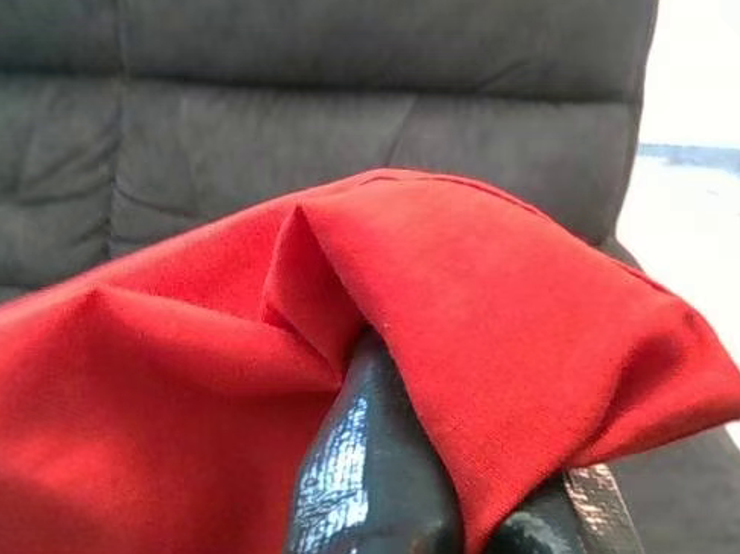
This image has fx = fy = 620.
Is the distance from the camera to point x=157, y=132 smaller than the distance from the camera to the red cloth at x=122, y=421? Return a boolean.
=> false
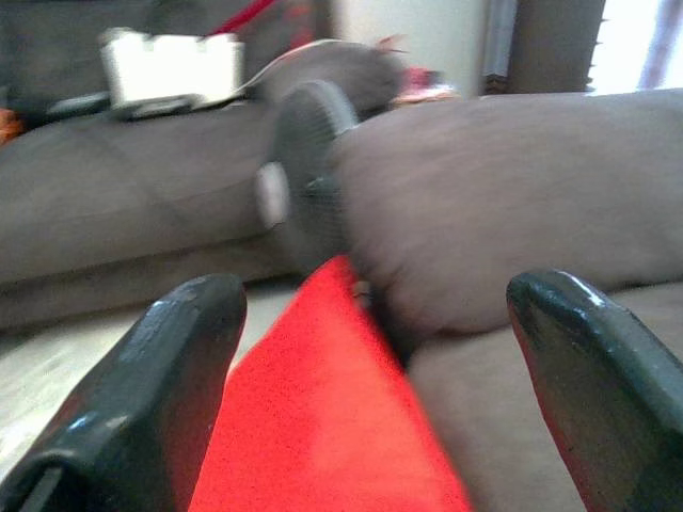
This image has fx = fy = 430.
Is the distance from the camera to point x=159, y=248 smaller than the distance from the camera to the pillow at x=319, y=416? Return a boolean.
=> false
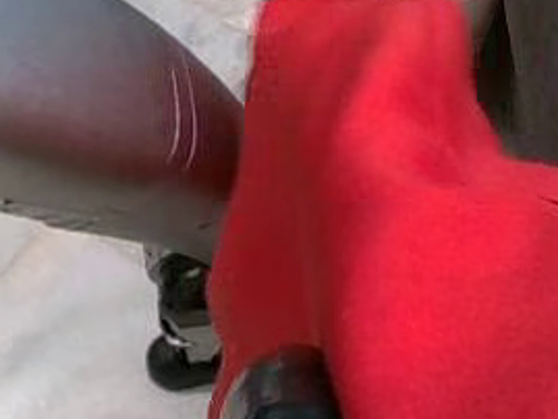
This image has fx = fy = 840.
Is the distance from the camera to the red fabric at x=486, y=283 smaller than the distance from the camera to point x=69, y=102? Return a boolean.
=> true
